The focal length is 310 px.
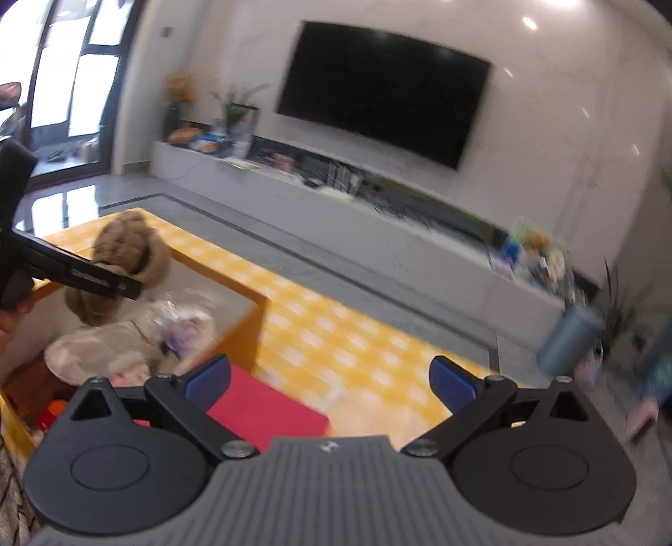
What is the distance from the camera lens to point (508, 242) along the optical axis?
158.5cm

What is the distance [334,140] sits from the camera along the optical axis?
69.26 inches

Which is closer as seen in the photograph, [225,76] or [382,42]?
[382,42]

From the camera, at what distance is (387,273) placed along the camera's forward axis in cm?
169.7

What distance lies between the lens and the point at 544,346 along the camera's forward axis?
1.404 metres

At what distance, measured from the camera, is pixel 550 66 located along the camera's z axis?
3.584 feet

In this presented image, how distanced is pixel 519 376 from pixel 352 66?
6.063ft

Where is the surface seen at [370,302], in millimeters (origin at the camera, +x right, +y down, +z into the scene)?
(169, 99, 1438)

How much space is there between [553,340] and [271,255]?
61.30 inches

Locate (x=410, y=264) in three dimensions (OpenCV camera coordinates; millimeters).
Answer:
(408, -88, 1631)

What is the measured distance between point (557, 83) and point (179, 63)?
2623mm

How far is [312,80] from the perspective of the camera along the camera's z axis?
5.137 ft

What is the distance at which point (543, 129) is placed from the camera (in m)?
1.269

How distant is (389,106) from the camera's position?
4.860ft

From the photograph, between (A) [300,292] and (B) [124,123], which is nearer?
(A) [300,292]

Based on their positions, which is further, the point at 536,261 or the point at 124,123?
the point at 124,123

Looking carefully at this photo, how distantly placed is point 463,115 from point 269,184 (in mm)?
1171

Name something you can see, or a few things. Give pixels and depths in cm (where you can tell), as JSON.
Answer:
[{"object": "orange-rimmed white box", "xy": [248, 300], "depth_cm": 35.4}, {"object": "crinkly clear plastic bag", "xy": [181, 321]}]
